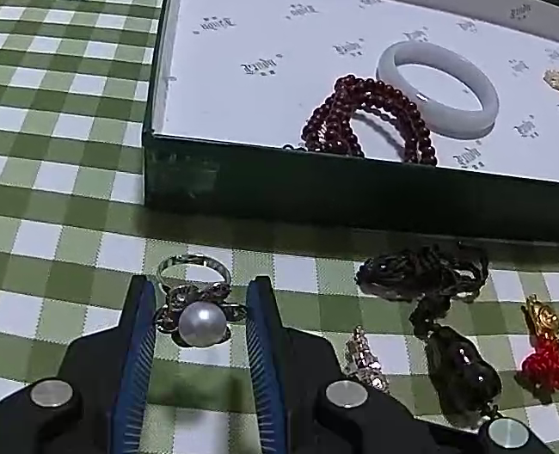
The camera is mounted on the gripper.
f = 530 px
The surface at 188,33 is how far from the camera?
26 cm.
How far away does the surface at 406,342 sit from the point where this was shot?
17 cm.
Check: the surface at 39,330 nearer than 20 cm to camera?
Yes.
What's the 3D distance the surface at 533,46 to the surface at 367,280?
27 cm.
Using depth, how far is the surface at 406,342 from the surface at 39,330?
11 cm.
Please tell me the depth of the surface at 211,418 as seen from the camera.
14 cm.
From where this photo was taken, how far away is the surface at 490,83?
27 cm.
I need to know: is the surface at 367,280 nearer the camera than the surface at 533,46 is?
Yes.
